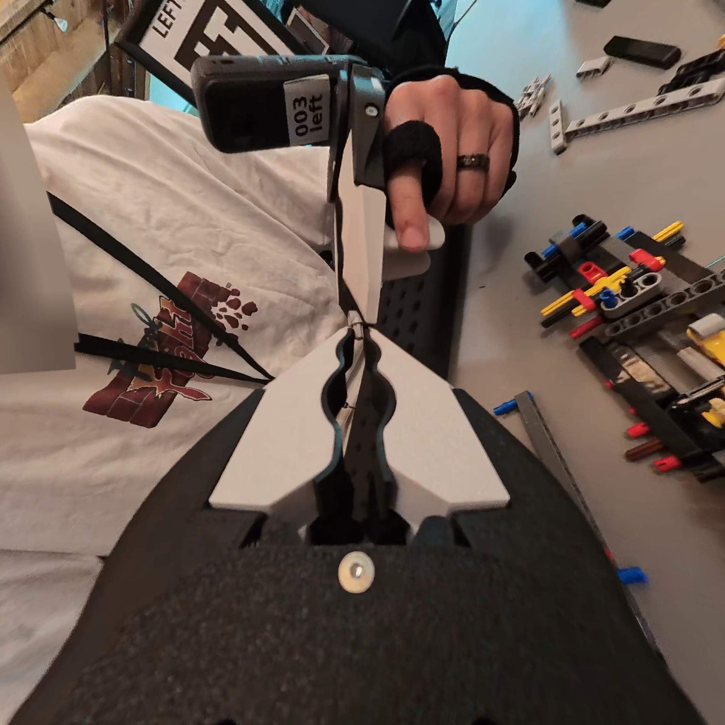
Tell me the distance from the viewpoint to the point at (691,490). 11.9 centimeters, roughly.
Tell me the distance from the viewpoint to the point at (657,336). 14.0 centimeters, roughly.
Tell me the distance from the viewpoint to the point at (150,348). 26.3 centimeters, roughly.
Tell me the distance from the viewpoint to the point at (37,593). 22.2 centimeters, roughly.
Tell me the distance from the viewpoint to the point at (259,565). 5.0 centimeters, roughly.
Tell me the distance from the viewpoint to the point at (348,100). 16.3 centimeters, roughly.
